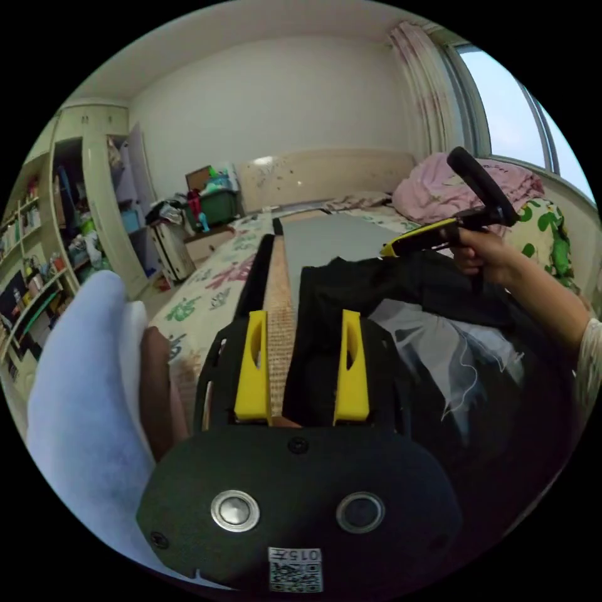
Query: Is distance camera to point [429, 288] smaller than 20 cm?
Result: No.
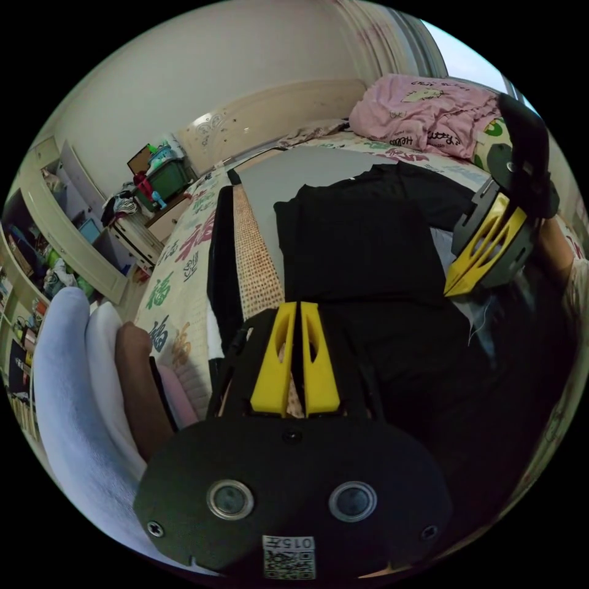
Query: Is distance camera to point [151, 264] smaller than 100 cm?
Result: No.
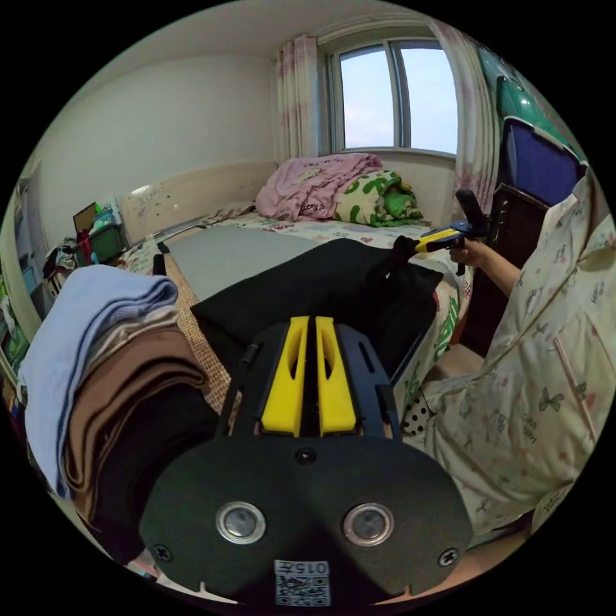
Query: Is distance camera to point [185, 283] smaller than 27 cm?
Result: No.
